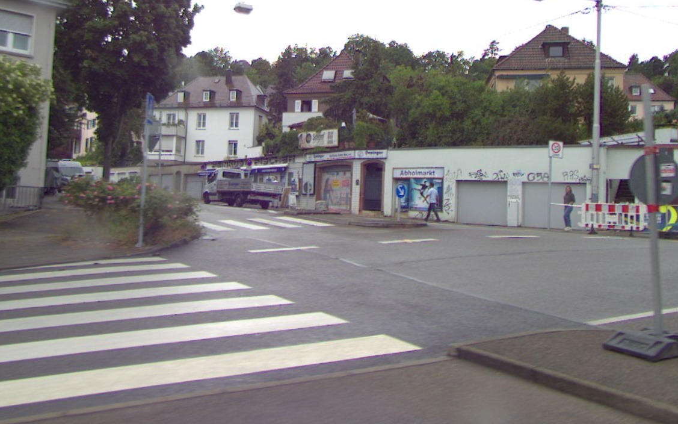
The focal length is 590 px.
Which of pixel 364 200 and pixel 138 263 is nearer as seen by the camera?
pixel 138 263

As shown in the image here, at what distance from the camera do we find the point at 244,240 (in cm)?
1256

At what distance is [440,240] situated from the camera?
42.5 ft

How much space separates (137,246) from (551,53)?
4259 cm

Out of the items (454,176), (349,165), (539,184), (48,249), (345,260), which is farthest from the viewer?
(349,165)

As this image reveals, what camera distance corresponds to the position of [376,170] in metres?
33.9

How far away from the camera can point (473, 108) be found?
1365 inches

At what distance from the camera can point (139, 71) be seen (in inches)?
1099

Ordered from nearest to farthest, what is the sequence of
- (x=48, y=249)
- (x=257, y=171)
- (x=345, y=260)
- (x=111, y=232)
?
1. (x=345, y=260)
2. (x=48, y=249)
3. (x=111, y=232)
4. (x=257, y=171)

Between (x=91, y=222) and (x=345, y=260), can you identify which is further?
(x=91, y=222)

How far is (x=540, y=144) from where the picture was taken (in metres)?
27.6

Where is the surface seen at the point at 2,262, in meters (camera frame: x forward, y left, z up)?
(8.77, 5.26, -0.78)

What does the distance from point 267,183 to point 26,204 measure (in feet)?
48.2

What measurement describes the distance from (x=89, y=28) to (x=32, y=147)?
787 centimetres

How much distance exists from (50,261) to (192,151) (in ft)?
194

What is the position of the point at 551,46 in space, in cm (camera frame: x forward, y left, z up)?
(4985, -1709, 1296)

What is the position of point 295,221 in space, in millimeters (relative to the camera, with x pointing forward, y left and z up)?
(17513, 1325, -259)

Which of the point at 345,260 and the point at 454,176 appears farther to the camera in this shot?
the point at 454,176

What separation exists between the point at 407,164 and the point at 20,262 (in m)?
23.7

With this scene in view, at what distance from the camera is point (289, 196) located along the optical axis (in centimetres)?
3245

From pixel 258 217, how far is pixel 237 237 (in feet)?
20.8

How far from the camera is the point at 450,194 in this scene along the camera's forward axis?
29.6 m

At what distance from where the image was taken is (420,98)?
35.8 metres
